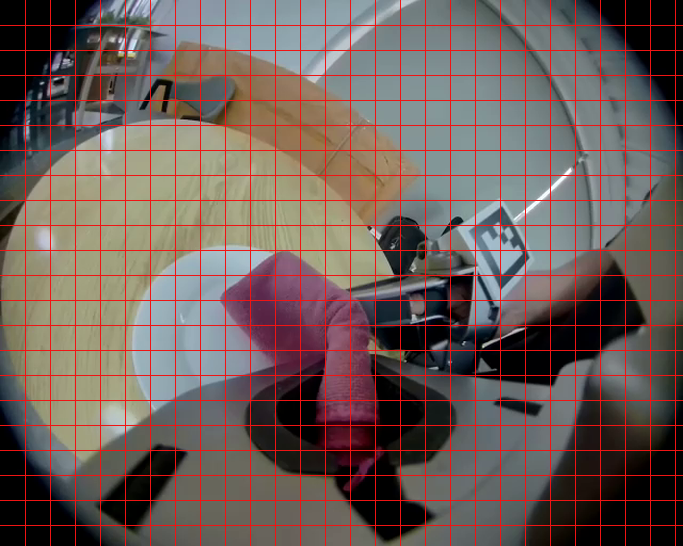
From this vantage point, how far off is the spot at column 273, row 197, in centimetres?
Around 22.8 cm.
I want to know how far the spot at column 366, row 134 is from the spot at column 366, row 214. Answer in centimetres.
Estimated: 43.7 cm.
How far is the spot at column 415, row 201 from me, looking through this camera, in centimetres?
Approximately 103.4 cm.
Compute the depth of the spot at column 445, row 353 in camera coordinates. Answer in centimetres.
Its depth is about 12.5 cm.
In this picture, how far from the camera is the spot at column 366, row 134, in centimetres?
Its depth is about 65.7 cm.
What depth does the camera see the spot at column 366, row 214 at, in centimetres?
Maybe 91.4 cm.
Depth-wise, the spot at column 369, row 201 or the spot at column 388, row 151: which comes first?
The spot at column 388, row 151 is nearer.
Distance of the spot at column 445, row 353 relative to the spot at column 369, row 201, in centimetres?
roughly 88.8 cm
